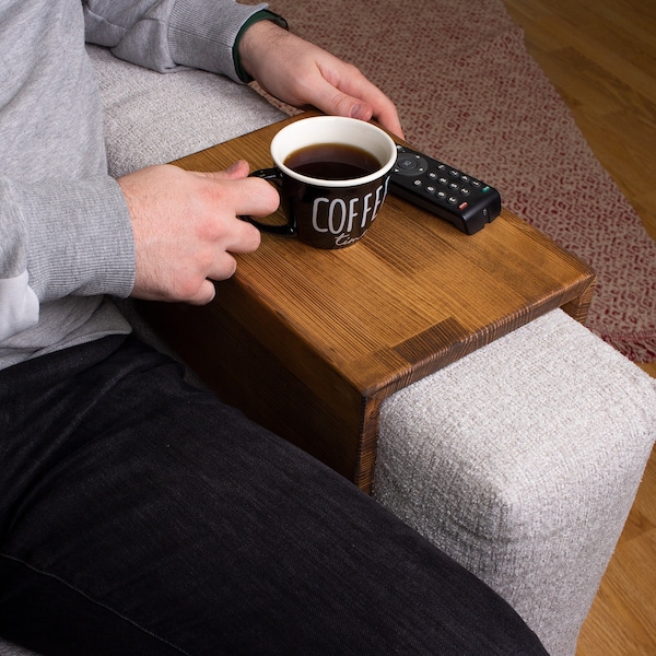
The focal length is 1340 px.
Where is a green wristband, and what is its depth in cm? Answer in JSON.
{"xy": [243, 31], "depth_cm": 119.2}
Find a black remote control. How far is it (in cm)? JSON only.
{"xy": [444, 190], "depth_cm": 104.2}
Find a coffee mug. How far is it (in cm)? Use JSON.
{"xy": [329, 178], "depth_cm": 100.2}
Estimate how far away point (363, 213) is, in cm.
98.4
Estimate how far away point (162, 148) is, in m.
1.136
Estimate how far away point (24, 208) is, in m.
0.934
